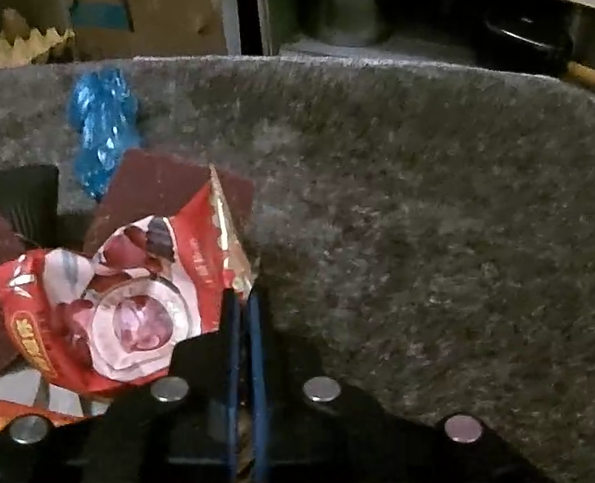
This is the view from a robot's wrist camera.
Question: Please report the distance between the lens and the spot at column 573, row 470.
Answer: Along the camera's viewing axis, the spot at column 573, row 470 is 14.7 centimeters out.

Question: Can you tell if the spot at column 498, row 108 is more than 18 centimeters away from the camera?
Answer: yes

Question: Which is closer: the spot at column 178, row 184, the spot at column 487, row 170?
Answer: Between the spot at column 178, row 184 and the spot at column 487, row 170, the one closer to the camera is the spot at column 178, row 184.

Question: Which would the camera see as farther away: the spot at column 64, row 236 or the spot at column 318, row 321?
Answer: Of the pair the spot at column 64, row 236 and the spot at column 318, row 321, the one farther out is the spot at column 64, row 236.

Question: How far does the camera sit from the spot at column 310, row 266?
Answer: The distance between the lens and the spot at column 310, row 266 is 23.5 centimeters.

